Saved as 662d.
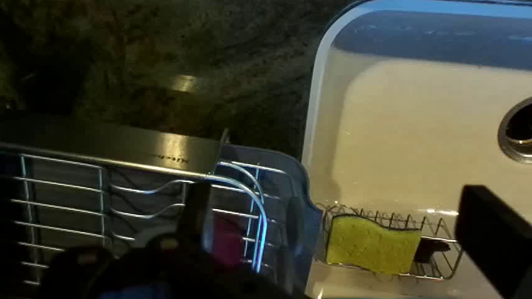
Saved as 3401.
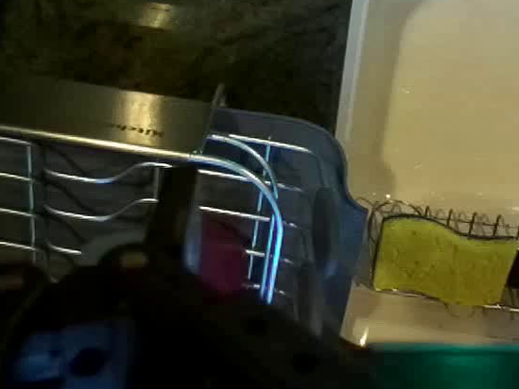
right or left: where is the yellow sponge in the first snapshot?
Right
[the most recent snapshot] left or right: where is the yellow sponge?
Right
